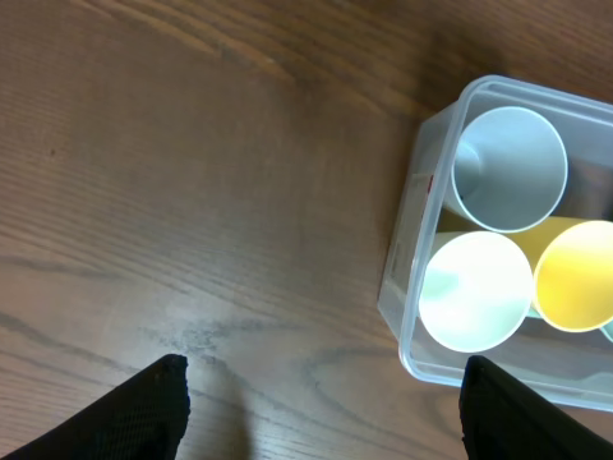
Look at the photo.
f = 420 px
Query: gripper has to go right for the yellow cup seen at (580, 251)? Return a boolean.
Result: True
Query: Should the end effector go left or right so it's aligned with the white cup seen at (478, 279)?
Result: right
Query: In gripper-forward terms, how far away is the yellow cup seen at (580, 251) from the tips, in cm?
Result: 17.3
